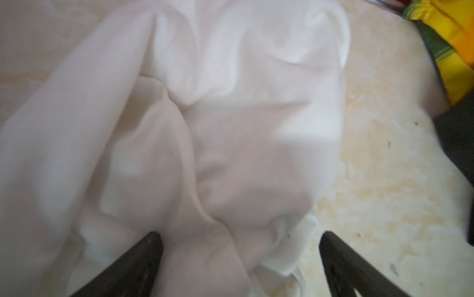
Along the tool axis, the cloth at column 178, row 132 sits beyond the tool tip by 0.019 metres.
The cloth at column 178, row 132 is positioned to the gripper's left.
